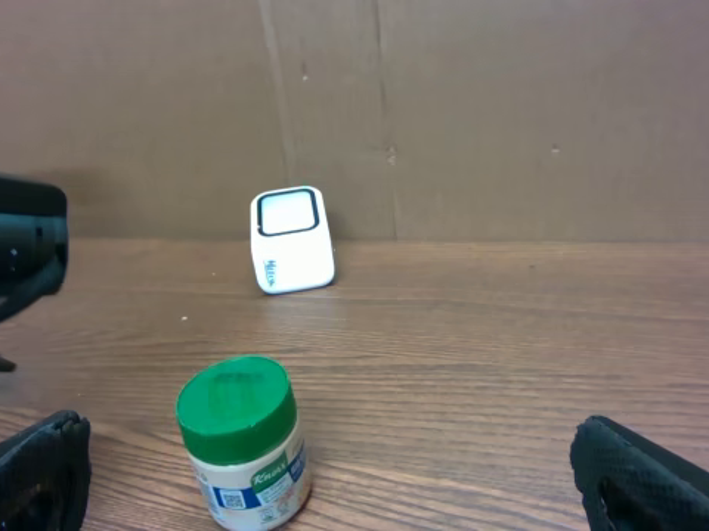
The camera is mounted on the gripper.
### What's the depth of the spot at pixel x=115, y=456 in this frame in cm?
35.1 centimeters.

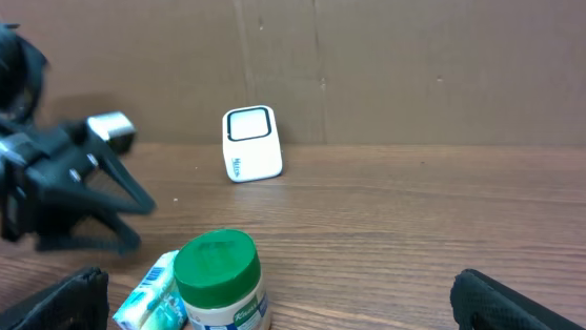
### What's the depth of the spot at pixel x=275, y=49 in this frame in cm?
60.7 centimeters.

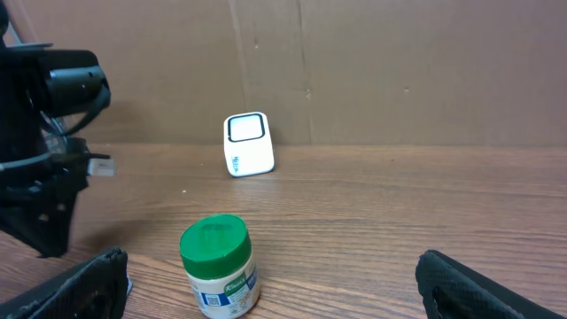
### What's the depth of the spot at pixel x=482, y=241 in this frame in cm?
33.3 centimeters.

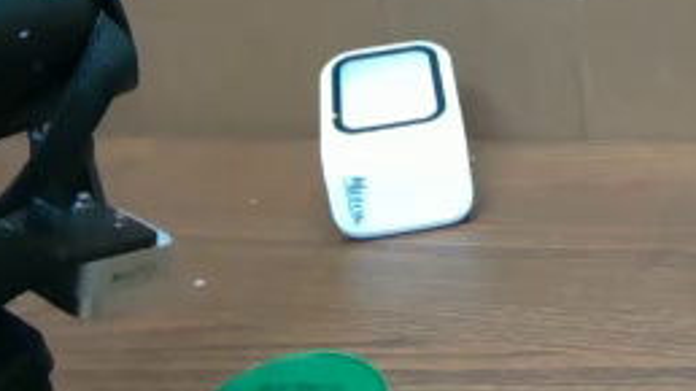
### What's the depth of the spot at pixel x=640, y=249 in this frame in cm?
48.2 centimeters.

